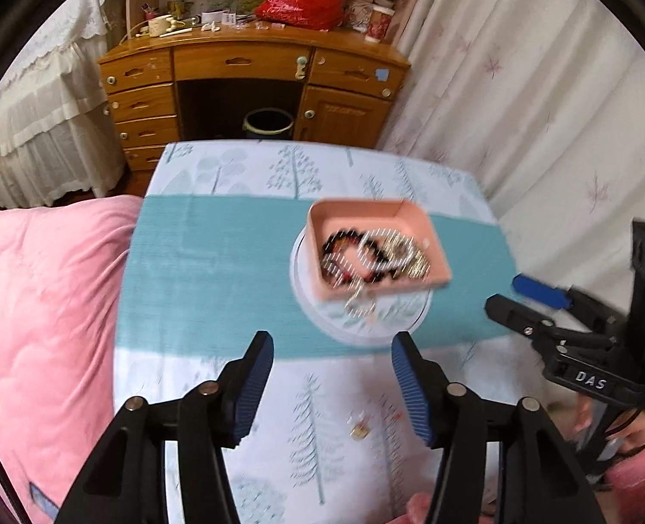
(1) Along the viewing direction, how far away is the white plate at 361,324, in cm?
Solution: 31.7 centimeters
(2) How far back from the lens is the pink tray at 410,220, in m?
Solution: 0.390 meters
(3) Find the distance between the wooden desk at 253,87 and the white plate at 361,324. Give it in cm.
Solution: 128.4 centimeters
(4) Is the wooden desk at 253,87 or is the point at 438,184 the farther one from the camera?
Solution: the wooden desk at 253,87
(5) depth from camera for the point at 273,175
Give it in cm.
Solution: 40.1 centimeters
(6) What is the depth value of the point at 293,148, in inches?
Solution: 17.3 inches
